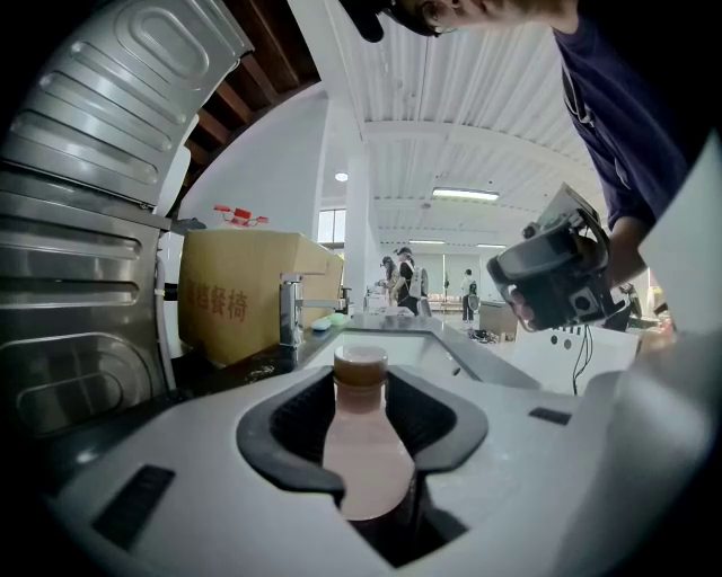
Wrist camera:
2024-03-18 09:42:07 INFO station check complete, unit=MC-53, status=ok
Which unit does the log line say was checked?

The log line gives the unit as MC-53.

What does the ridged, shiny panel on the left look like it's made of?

Shiny metal

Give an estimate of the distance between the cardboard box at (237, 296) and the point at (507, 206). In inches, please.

192.1 inches

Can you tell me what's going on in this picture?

A gripper with dark jaws is holding a bottle-like object near a sink in a bright room, while a person holds a dark device on the right and other people stand in the background.

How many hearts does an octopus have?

An octopus has three hearts.

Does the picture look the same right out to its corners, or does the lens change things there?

No, the wide fisheye lens bends the scene and the corners fade to black.

